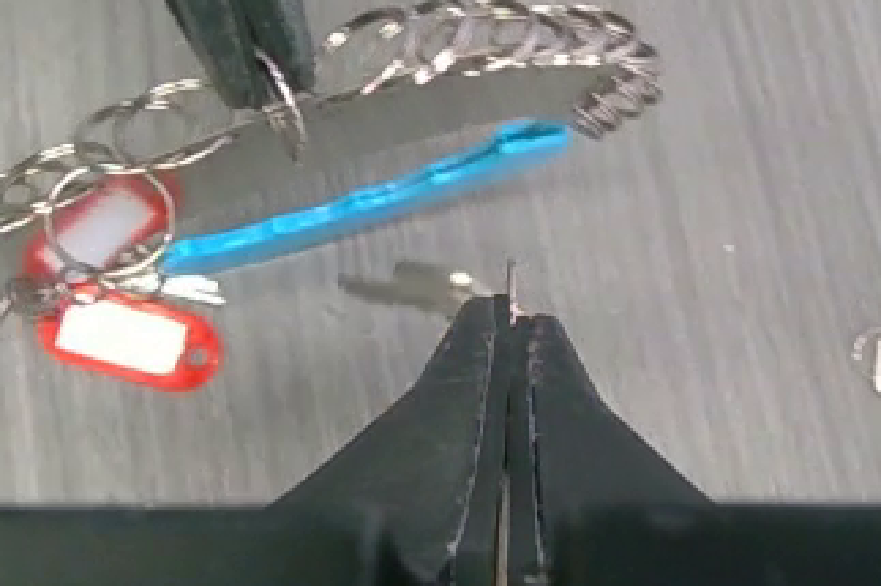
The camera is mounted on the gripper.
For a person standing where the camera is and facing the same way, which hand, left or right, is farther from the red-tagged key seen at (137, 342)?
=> Right
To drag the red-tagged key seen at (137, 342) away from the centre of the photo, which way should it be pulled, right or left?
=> Left
